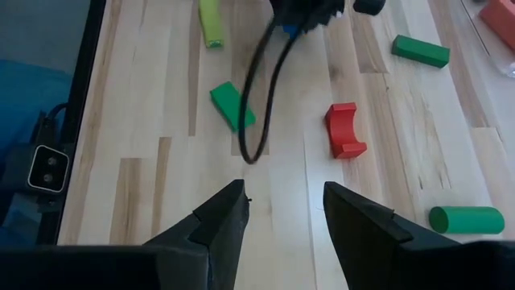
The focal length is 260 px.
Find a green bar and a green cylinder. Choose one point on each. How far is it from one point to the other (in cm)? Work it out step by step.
Green bar: at (419, 51), depth ~ 35.7 cm
Green cylinder: at (453, 220), depth ~ 27.0 cm
Gap across the image ~ 20.9 cm
Depth gap = 35.7 - 27.0 = 8.7 cm
Straight-line distance = sqrt(gap across the image**2 + depth gap**2) = sqrt(20.9**2 + 8.7**2) = 22.6 cm
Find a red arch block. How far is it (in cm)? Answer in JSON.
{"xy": [348, 148], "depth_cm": 29.0}
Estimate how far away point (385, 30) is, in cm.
38.4
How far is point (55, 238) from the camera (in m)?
0.273
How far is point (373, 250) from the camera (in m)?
0.066
